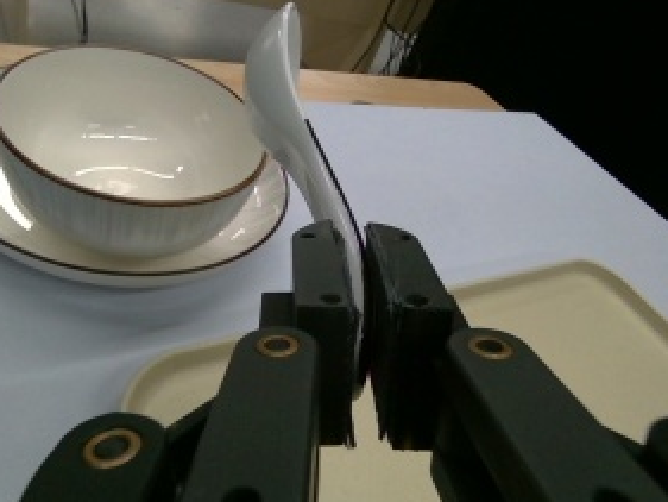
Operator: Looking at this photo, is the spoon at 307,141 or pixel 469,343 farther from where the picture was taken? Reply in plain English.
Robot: Of the spoon at 307,141 and pixel 469,343, the one farther from the camera is the spoon at 307,141.
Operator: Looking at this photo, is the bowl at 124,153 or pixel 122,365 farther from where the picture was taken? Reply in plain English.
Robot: Of the bowl at 124,153 and pixel 122,365, the one farther from the camera is the bowl at 124,153.
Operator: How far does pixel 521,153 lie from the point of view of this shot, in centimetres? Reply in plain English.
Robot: From the viewpoint of this photo, pixel 521,153 is 55.0 cm away.
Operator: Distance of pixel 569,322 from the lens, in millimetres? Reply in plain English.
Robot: The estimated depth of pixel 569,322 from the camera is 359 mm.
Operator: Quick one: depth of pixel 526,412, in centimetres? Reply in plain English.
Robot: The range from the camera to pixel 526,412 is 6.2 cm.
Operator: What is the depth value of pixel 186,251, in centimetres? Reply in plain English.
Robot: Measured from the camera, pixel 186,251 is 23.1 cm away.
